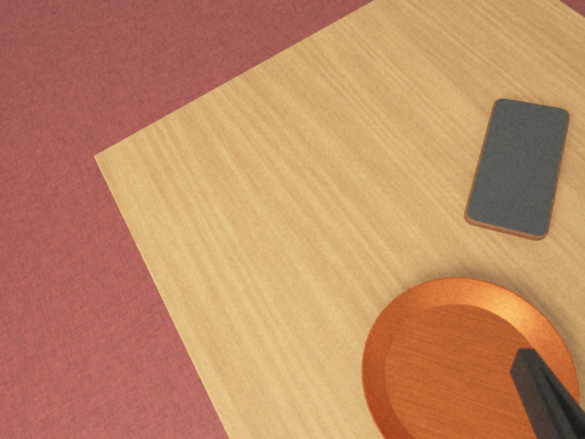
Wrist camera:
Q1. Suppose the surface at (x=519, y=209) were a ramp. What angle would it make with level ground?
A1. Approximately 0 deg.

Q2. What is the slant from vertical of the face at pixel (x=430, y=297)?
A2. Approximately 52 deg.

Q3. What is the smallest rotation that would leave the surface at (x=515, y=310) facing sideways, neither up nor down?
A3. Approximately 51 deg.

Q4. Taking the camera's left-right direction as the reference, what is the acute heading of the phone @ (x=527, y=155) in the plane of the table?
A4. Approximately 69 deg.

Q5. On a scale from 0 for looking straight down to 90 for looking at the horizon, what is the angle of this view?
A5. Approximately 29 deg.

